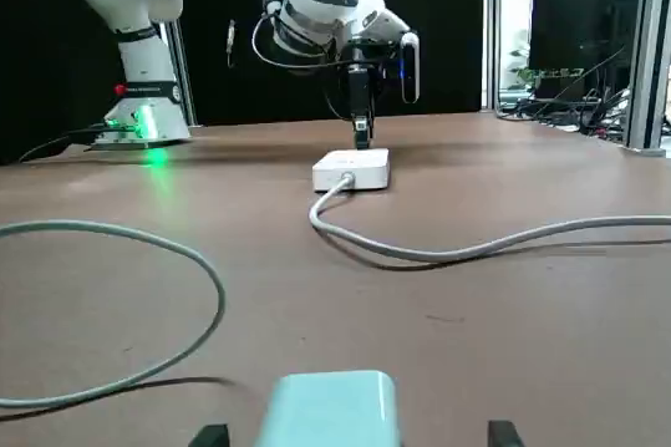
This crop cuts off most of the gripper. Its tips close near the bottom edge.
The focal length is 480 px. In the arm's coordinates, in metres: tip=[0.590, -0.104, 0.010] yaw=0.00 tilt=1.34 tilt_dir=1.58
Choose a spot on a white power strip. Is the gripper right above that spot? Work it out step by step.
White power strip: pixel (369, 164)
Spot straight below the gripper: (362, 428)
Gap right in the image ~ -0.013 m
Gap up in the image ~ 0.433 m
Image right, in the arm's axes = (cos(yaw), sin(yaw)) = (cos(0.00), sin(0.00)) = (1.000, 0.000)
Image up, in the arm's axes = (-sin(yaw), cos(yaw)) = (0.000, 1.000)
Move = gap right * image right + gap up * image up = -0.013 * (1.000, 0.000) + 0.433 * (0.000, 1.000) = (-0.013, 0.433) m
New position = tip + move = (0.590, -0.104) + (-0.013, 0.433) = (0.577, 0.329) m
Distance to move = sqrt((-0.013)**2 + 0.433**2) = 0.433 m
Lined up (within 0.02 m)? 0.433 >= 0.02, so no
